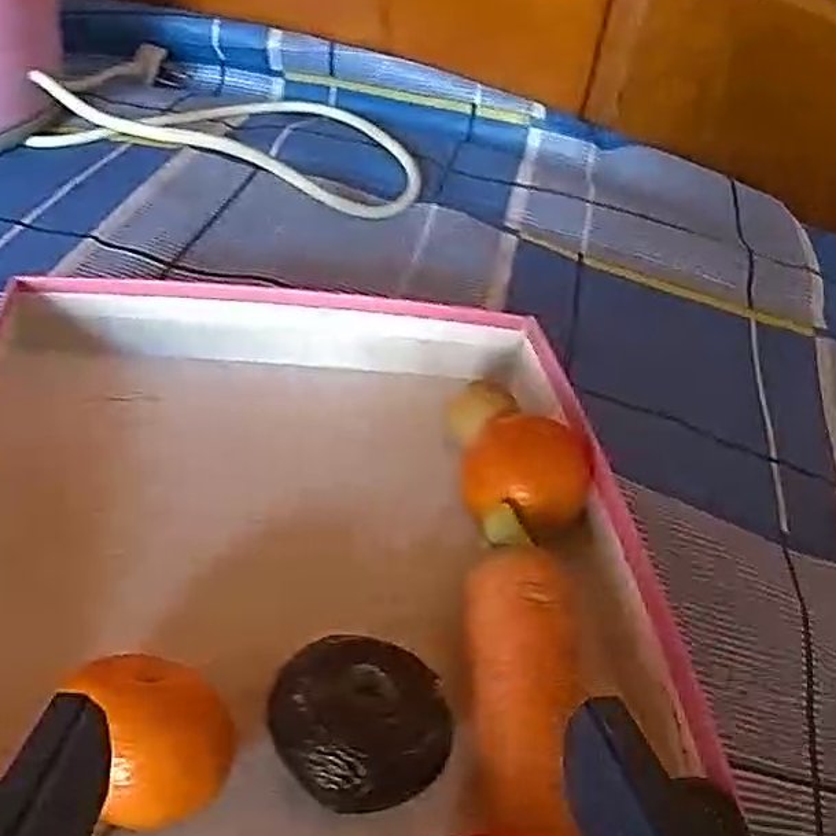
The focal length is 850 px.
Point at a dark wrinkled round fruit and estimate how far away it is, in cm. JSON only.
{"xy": [363, 721], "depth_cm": 18.1}
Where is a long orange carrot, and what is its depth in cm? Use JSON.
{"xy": [526, 721], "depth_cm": 18.6}
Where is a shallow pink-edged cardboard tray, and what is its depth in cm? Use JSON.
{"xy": [656, 610], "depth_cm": 21.3}
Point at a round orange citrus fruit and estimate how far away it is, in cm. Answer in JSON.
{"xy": [154, 740], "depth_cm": 15.9}
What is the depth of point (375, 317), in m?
0.29
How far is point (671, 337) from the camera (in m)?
0.37
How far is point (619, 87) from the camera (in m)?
0.48
